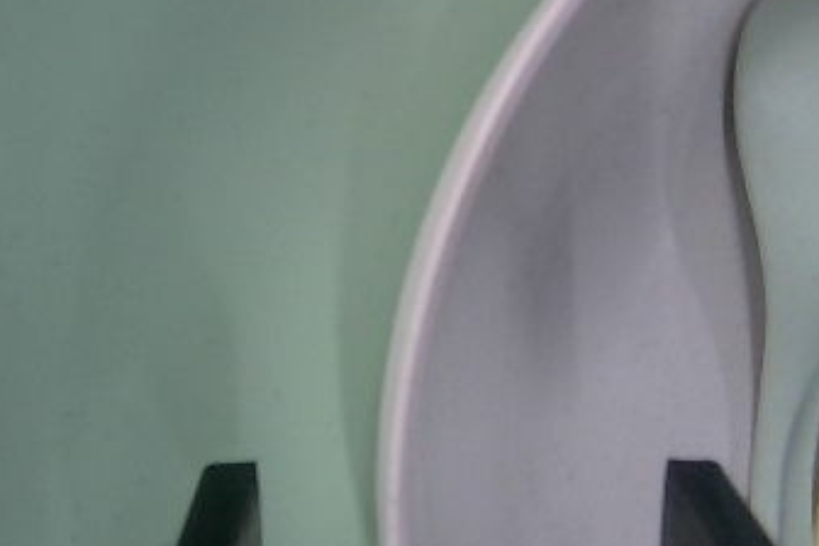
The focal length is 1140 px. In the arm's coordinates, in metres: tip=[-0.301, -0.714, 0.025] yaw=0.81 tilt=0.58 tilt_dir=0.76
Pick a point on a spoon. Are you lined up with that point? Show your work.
Spoon: at (815, 135)
Spot straight below the gripper: (418, 489)
Gap right in the image ≈ 0.069 m
Gap up in the image ≈ 0.048 m
Image right, in the arm's axes = (cos(yaw), sin(yaw)) = (cos(0.81), sin(0.81)) = (0.689, 0.724)
Image up, in the arm's axes = (-sin(yaw), cos(yaw)) = (-0.724, 0.689)
Move = gap right × image right + gap up × image up = 0.069 × (0.689, 0.724) + 0.048 × (-0.724, 0.689) = (0.013, 0.083) m
Goal = tip + move = (-0.301, -0.714) + (0.013, 0.083) = (-0.288, -0.631) m
Distance to move = √(0.013² + 0.083²) = 0.084 m
Lined up (within 0.02 m)? 0.084 ≥ 0.02, so no
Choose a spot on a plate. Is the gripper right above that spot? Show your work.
Plate: at (576, 320)
Spot straight below the gripper: (418, 489)
Gap right in the image ≈ 0.033 m
Gap up in the image ≈ 0.019 m
Image right, in the arm's axes = (cos(yaw), sin(yaw)) = (cos(0.81), sin(0.81)) = (0.689, 0.724)
Image up, in the arm's axes = (-sin(yaw), cos(yaw)) = (-0.724, 0.689)
Move = gap right × image right + gap up × image up = 0.033 × (0.689, 0.724) + 0.019 × (-0.724, 0.689) = (0.009, 0.037) m
Goal = tip + move = (-0.301, -0.714) + (0.009, 0.037) = (-0.292, -0.677) m
Distance to move = √(0.009² + 0.037²) = 0.038 m
Lined up (within 0.02 m)? 0.038 ≥ 0.02, so no
